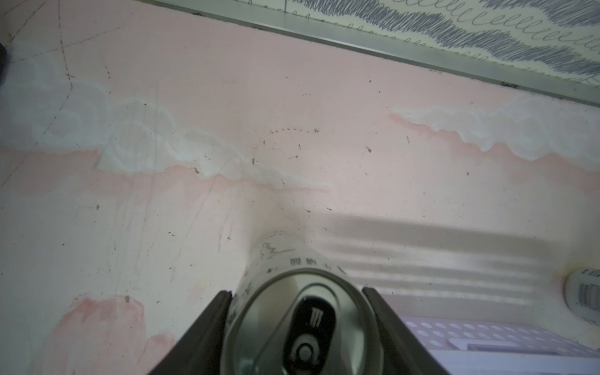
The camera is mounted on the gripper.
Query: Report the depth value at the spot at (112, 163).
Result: ~0.207 meters
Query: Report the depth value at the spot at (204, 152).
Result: ~0.217 meters
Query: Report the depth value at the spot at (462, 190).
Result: ~0.243 meters
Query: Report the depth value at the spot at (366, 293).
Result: ~0.091 meters
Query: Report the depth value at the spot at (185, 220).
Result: ~0.209 meters
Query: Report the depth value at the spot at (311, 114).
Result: ~0.232 meters
